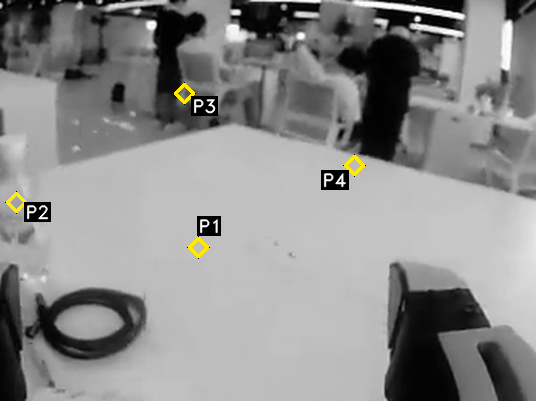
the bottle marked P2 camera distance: 26 centimetres
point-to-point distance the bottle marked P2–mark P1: 25 centimetres
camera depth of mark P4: 89 centimetres
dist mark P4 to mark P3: 240 centimetres
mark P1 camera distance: 46 centimetres
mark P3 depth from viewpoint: 286 centimetres
